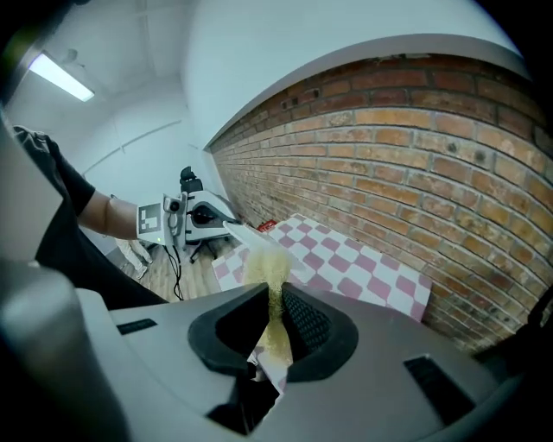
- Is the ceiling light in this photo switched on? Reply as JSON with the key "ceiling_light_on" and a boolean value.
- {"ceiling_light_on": true}
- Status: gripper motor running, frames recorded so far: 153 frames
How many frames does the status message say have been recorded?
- 153 frames
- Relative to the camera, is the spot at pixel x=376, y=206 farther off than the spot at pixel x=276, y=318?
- Yes.
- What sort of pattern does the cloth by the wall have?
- It has a checkered pattern of pinkish-purple and white squares.
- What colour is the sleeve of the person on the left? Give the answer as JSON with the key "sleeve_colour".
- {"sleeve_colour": "black"}
